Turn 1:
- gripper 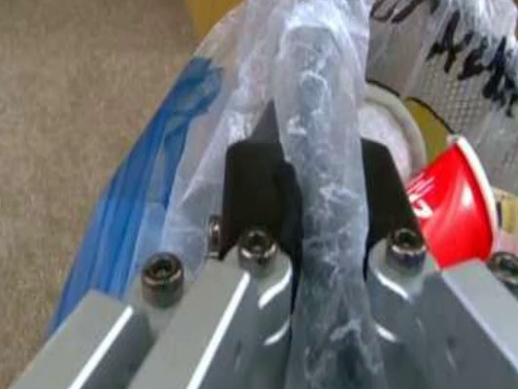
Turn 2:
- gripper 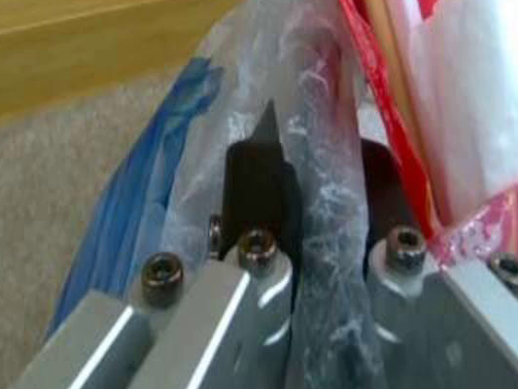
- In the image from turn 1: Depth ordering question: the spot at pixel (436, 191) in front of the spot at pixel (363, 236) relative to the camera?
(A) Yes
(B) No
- B
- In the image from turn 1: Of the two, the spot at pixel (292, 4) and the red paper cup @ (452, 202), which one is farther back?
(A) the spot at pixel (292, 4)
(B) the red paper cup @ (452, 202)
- B
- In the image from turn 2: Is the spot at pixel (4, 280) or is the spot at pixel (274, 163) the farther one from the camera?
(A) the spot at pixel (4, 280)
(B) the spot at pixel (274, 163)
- A
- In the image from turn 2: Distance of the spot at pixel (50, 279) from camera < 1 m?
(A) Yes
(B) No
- A
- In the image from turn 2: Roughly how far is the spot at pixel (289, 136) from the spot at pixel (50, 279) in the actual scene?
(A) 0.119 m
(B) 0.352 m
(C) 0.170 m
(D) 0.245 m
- B
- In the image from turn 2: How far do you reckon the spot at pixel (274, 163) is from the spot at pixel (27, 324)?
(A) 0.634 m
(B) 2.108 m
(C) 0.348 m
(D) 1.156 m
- C
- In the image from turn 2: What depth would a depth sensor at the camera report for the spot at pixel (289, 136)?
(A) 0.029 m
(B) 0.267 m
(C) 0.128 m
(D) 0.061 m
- C
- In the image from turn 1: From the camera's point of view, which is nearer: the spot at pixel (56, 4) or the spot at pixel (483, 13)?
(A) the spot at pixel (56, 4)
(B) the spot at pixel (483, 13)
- B
